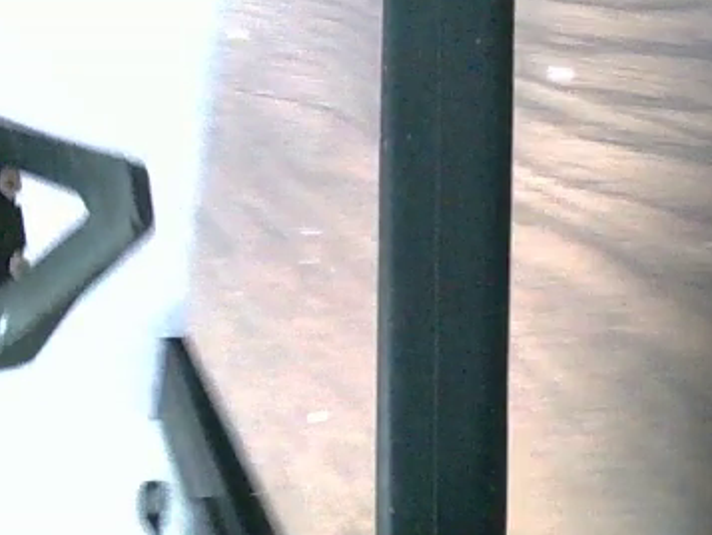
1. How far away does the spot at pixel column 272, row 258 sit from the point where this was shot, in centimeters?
39.4 cm
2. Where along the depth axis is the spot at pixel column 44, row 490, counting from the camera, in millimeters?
660 mm
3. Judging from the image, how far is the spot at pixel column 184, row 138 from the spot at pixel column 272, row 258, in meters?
0.247 m
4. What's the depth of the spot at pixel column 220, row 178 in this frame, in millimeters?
508 mm
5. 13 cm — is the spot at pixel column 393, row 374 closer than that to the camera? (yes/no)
Yes
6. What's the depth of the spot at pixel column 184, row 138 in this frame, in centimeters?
60.7 cm
